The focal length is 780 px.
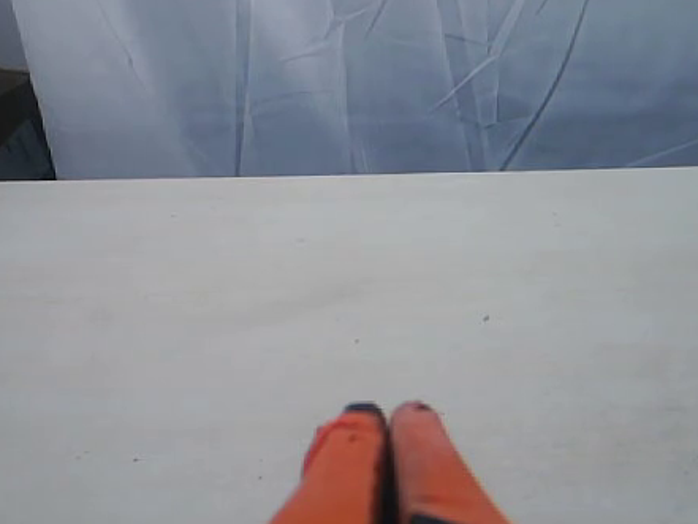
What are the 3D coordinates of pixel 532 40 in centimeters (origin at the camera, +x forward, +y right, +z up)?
(78.3, 18.6, 22.5)

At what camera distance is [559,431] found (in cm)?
40.5

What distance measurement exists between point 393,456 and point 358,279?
1.478ft

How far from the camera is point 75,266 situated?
1.908 ft

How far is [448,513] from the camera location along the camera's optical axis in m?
0.084

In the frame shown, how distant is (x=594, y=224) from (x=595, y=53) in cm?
26.2

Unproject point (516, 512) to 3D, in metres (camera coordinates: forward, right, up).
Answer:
(0.360, 0.078, -0.116)

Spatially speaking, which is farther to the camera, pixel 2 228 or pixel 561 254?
pixel 2 228

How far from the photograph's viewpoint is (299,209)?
65.2 cm

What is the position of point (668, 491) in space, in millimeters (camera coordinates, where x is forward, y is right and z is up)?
(366, 151, -108)

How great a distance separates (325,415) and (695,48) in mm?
588

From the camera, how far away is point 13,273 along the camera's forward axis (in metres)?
0.578

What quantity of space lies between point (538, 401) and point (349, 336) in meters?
0.125

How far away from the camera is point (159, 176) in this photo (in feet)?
2.771

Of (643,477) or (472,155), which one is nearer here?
(643,477)

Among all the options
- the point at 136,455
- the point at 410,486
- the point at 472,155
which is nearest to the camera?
the point at 410,486

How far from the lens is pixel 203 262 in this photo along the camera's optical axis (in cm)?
58.1

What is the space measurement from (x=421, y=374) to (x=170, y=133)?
1.575 feet

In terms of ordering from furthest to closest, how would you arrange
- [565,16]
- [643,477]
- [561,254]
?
[565,16] → [561,254] → [643,477]

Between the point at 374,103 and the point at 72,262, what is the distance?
367 mm

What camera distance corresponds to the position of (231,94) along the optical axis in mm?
811

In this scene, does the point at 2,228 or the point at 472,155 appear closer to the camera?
the point at 2,228

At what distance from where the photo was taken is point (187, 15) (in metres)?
0.772
